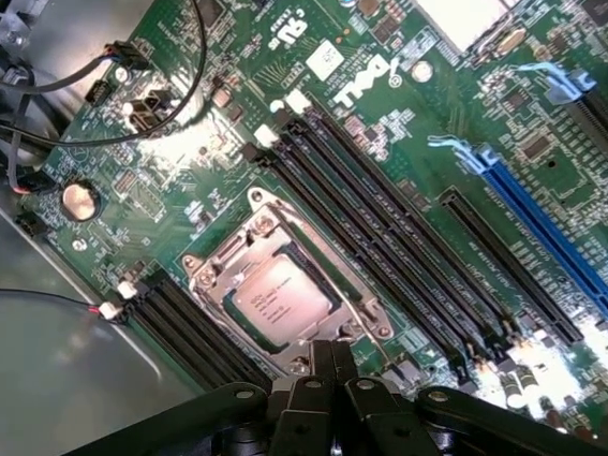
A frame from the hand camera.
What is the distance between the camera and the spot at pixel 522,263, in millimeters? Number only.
195
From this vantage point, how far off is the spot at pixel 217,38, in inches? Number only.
7.7
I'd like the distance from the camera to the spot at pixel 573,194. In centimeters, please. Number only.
18.2
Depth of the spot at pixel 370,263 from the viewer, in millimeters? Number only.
205
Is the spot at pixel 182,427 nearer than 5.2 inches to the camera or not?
yes
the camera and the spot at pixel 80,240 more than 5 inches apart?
yes
